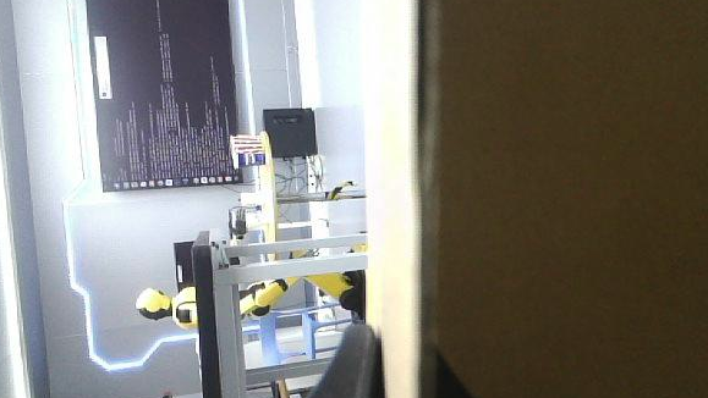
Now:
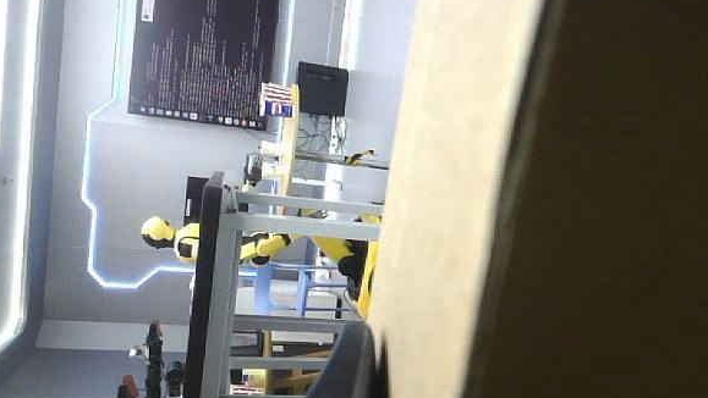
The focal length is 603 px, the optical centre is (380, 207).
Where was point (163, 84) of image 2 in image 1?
[132, 157]
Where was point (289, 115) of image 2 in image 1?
[263, 163]
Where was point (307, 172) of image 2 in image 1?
[292, 215]
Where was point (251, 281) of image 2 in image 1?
[256, 334]
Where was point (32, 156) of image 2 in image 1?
[14, 253]
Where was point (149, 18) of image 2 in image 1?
[108, 96]
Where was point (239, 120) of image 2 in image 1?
[214, 177]
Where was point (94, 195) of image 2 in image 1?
[83, 281]
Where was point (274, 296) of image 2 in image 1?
[282, 344]
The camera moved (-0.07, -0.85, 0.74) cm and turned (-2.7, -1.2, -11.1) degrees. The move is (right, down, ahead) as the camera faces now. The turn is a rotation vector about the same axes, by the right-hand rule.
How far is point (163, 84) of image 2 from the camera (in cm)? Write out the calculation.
Match in image 1: (132, 157)
Lens distortion: small
Without the rotation = (132, 157) rotated by (2.7, 1.2, 11.1) degrees = (162, 83)
Shift in x = 162 - 163 = -1 px, too small to triangulate
Depth ≈ 632.0 cm
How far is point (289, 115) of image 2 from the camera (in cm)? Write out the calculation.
Match in image 1: (263, 163)
Lens distortion: small
Without the rotation = (263, 163) rotated by (2.7, 1.2, 11.1) degrees = (289, 114)
Shift in y = 114 - 115 = -1 px, too small to triangulate
Depth ≈ 508.8 cm
